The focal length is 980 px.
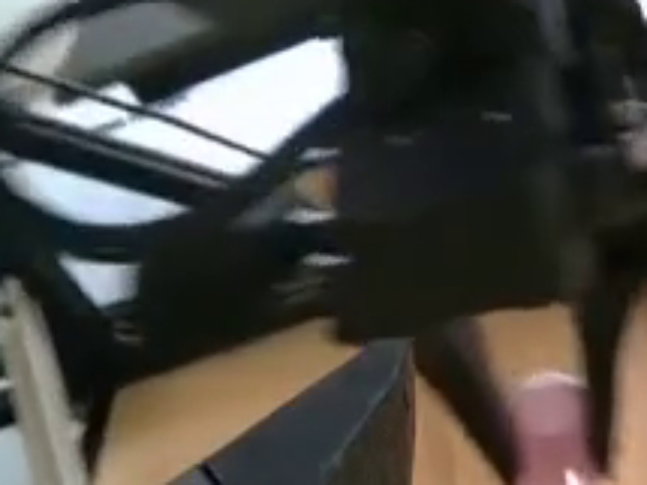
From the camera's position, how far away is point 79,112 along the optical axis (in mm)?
618

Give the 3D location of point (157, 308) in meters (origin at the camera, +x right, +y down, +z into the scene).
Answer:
(-0.107, 0.045, 0.705)

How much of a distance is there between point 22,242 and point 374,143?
0.42 meters

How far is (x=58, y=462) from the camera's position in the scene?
2.056 feet

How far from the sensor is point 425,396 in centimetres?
56.0

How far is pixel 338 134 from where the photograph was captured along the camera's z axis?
262 mm

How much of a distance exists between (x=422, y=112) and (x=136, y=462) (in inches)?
17.36

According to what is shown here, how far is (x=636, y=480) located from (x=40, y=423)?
358 mm

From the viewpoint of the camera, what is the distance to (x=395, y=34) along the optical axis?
0.793 ft

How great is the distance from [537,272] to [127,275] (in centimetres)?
52.9

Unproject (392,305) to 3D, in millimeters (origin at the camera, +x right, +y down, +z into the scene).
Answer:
(18, 16, 246)

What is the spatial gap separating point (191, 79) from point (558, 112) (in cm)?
78.8

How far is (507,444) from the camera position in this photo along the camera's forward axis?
1.005 feet

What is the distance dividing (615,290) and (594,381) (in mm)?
27

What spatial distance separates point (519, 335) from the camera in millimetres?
562

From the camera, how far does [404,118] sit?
0.25 metres

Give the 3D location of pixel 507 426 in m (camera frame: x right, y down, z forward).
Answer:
(0.058, 0.058, 0.305)

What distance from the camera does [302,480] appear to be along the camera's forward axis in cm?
7.3
